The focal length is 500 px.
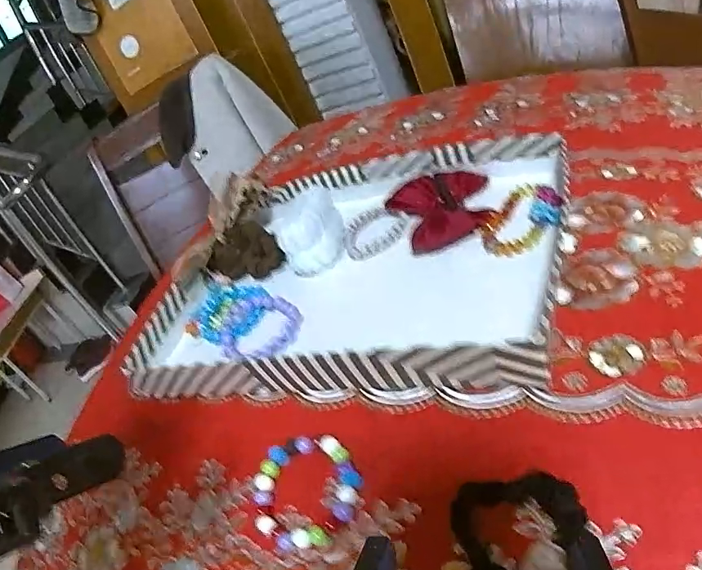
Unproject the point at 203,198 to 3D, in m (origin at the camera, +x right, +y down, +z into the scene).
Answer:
(-0.332, -0.206, 1.093)

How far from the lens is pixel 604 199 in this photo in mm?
343

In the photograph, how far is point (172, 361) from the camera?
41.7 centimetres

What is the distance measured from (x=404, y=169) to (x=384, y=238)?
0.254 feet

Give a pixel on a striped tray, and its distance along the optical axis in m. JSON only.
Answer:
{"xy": [346, 367], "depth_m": 0.274}

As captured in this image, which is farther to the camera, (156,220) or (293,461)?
(156,220)

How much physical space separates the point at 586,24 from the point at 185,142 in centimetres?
82.7

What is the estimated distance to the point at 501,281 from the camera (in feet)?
1.025

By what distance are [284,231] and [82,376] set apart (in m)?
2.343

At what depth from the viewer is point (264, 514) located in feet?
0.844

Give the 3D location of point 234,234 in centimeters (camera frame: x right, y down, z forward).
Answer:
(-10.8, -5.0, 46.3)

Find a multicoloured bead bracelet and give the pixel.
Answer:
(264,485)

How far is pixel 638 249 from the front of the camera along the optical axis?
0.950 feet

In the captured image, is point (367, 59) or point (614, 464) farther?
point (367, 59)

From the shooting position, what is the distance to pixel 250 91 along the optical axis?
3.224ft

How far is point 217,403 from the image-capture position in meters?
0.351

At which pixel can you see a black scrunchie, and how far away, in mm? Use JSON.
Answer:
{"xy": [526, 485], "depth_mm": 202}

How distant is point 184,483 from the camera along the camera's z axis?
1.010ft

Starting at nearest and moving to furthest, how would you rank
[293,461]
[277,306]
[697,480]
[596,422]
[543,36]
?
[697,480] < [596,422] < [293,461] < [277,306] < [543,36]

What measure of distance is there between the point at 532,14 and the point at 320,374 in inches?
36.49
